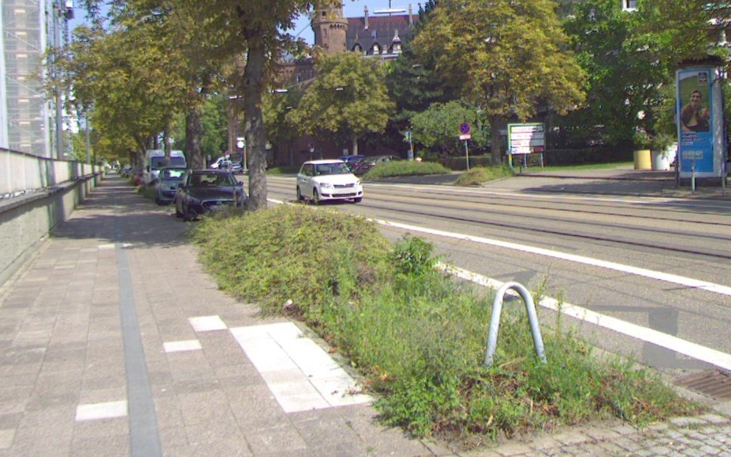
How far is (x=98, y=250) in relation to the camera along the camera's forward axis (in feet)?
40.7

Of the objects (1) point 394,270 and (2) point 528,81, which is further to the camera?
(2) point 528,81

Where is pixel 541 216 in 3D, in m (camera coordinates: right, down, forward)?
(3.79, -0.26, 15.59)

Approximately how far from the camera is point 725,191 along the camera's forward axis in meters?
20.6

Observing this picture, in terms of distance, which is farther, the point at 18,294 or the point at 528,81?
the point at 528,81

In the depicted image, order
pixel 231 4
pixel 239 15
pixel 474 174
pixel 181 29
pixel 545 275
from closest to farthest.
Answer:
1. pixel 545 275
2. pixel 239 15
3. pixel 231 4
4. pixel 181 29
5. pixel 474 174

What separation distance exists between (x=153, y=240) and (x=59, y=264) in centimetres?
314

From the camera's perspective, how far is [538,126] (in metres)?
48.1

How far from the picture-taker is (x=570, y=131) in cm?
5058

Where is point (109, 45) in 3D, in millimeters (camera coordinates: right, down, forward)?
(-9047, -6261, 25781)

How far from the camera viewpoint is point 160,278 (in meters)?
9.16

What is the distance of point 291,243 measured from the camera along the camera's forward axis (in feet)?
29.0

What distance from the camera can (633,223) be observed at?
1333cm

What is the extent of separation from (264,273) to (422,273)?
1.66 metres

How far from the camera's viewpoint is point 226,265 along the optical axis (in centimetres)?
948

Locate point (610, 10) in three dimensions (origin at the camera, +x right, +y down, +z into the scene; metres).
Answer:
(15.92, -13.59, 45.75)

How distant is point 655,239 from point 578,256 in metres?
1.89

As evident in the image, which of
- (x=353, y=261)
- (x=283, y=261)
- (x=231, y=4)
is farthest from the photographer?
(x=231, y=4)

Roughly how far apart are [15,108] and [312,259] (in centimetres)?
6704

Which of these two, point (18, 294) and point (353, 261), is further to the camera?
point (18, 294)

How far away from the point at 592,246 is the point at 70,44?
1907cm

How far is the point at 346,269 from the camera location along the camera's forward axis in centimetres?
728

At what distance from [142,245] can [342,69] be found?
49.3m
